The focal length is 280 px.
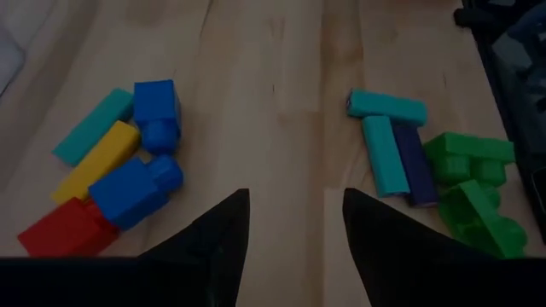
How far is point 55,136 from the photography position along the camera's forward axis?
238mm

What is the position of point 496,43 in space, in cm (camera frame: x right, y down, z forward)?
(28.4, -14.5, 35.1)

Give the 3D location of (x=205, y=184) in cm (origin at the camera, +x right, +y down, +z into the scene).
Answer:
(-5.9, 2.4, 23.3)

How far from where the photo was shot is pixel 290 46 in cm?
31.2

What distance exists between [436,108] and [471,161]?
3.12 inches

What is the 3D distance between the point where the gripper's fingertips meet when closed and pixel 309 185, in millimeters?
135

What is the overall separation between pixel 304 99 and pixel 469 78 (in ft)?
0.664

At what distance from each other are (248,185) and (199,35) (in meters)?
0.185

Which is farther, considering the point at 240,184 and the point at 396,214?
the point at 240,184

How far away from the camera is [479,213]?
0.690 feet

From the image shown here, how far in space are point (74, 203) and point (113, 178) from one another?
28mm

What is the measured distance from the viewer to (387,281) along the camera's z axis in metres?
0.075

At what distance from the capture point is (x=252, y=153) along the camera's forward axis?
250mm

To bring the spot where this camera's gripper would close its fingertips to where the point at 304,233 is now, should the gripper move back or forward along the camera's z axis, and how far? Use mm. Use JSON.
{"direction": "forward", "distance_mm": 115}

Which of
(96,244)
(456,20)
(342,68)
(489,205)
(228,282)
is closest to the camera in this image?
(228,282)

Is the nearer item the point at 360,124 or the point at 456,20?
the point at 360,124

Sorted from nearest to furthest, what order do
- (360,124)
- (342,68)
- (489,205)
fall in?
(489,205), (360,124), (342,68)

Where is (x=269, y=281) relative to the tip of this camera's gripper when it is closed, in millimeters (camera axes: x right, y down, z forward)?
(-15, 75, 96)

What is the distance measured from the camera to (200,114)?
262 mm

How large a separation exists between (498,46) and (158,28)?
0.416 meters

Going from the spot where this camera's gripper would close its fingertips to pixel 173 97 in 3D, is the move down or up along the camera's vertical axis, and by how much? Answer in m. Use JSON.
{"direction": "up", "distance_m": 0.068}

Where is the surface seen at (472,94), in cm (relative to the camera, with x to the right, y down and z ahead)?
(22.2, -7.0, 30.8)

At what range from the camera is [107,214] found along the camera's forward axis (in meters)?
0.184

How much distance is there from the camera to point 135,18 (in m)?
0.308

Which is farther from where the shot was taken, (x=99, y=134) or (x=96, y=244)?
(x=99, y=134)

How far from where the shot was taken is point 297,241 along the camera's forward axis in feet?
0.724

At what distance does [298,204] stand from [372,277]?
15.1cm
